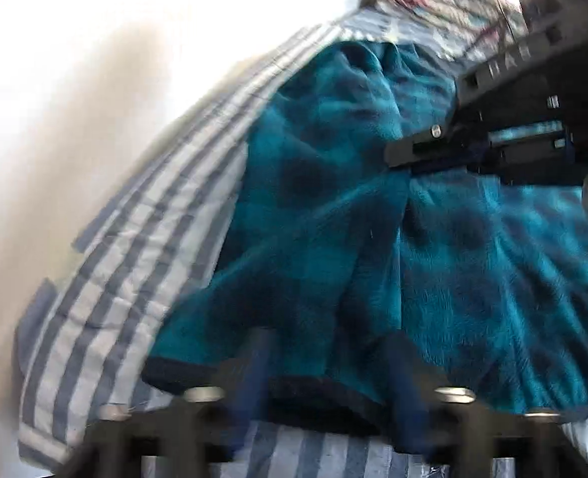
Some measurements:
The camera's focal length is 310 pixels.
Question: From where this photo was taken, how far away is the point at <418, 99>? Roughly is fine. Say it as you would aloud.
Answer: Thirty-two centimetres.

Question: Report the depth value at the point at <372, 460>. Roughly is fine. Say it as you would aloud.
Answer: Eleven centimetres.

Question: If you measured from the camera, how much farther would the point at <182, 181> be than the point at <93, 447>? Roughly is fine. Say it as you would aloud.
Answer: Sixteen centimetres.

